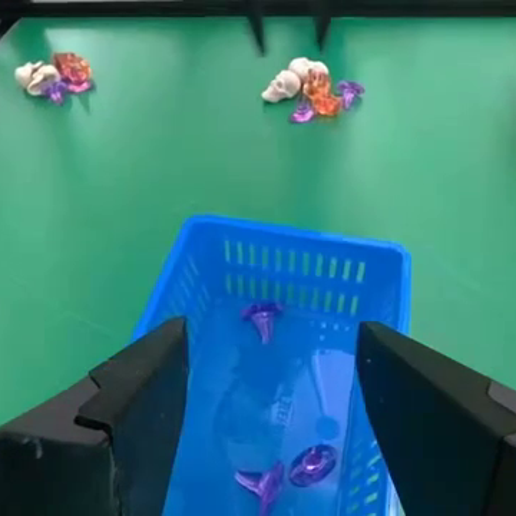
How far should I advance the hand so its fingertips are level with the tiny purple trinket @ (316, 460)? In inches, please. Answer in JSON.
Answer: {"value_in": 2.7}
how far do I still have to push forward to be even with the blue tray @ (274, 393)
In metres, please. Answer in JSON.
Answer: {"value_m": 0.102}
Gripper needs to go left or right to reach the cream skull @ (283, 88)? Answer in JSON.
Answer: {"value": "right"}
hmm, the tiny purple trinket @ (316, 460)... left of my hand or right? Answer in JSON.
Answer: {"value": "right"}
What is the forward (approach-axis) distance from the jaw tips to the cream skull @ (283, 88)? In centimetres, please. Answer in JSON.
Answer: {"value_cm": 32.3}
